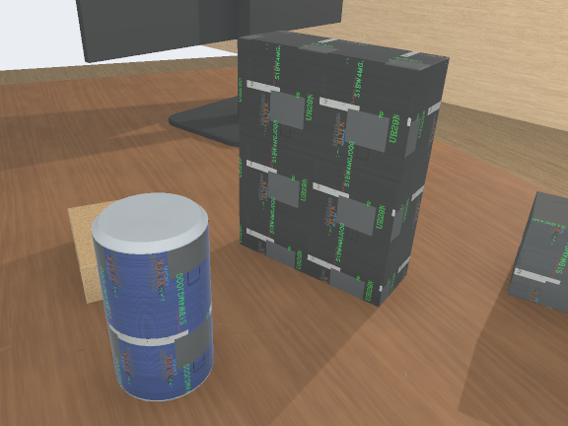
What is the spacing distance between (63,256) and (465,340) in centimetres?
35.9

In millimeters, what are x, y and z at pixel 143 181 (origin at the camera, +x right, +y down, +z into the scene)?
(-173, -38, 595)

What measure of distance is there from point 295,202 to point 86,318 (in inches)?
7.53

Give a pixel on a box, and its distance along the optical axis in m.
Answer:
(335, 155), 0.373 m

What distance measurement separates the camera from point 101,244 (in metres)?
0.26

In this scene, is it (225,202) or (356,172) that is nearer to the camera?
(356,172)

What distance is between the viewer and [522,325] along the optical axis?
0.39m

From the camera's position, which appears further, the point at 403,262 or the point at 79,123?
the point at 79,123

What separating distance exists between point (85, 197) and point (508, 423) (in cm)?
46.8

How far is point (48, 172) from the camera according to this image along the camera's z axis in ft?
2.00

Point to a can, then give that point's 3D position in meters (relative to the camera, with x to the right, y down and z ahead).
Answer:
(156,293), at (-0.071, 0.045, 0.270)

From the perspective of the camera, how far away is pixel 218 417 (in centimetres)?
30.8

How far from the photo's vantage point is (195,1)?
0.65 meters

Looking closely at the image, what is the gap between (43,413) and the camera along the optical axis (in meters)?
0.31

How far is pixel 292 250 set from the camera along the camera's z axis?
44.1 centimetres

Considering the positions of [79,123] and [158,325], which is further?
[79,123]

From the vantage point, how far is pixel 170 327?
0.936 feet

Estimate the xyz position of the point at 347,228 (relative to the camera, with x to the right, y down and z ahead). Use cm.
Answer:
(5.2, 1.2, 39.4)

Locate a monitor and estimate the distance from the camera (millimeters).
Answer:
(199,17), 662 millimeters

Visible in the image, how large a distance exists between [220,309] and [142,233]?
150 millimetres
